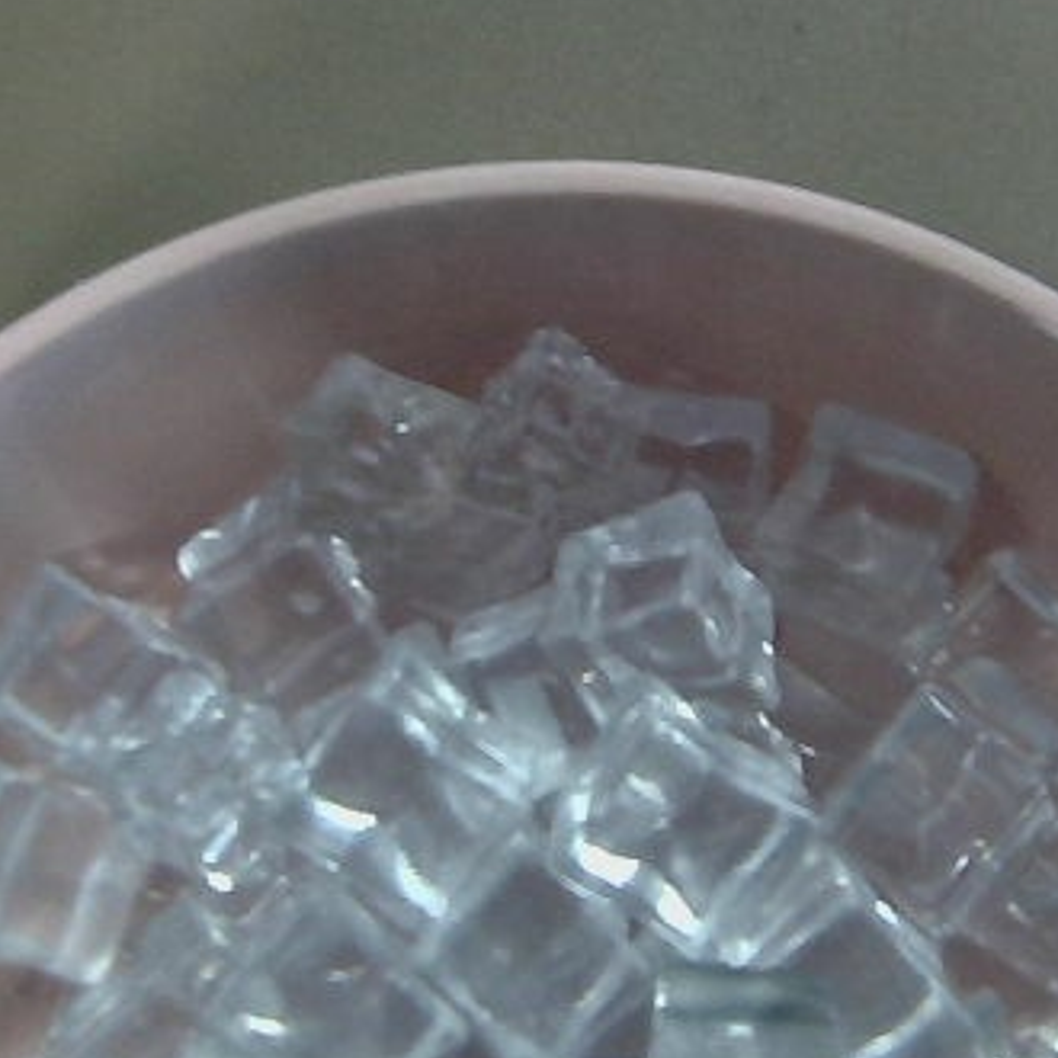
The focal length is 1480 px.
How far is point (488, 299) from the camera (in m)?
0.18
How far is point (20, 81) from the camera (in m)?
0.25
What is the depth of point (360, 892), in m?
0.18
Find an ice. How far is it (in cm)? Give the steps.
Pixel: (748, 1046)
Edges: (649, 1046), (844, 1046)
Apparent span = 844 - 649 = 195 px
True span ≈ 1.9 cm
Distance from the camera = focal length × true span / apparent span = 1480 × 1.9 / 195 = 14.4 cm
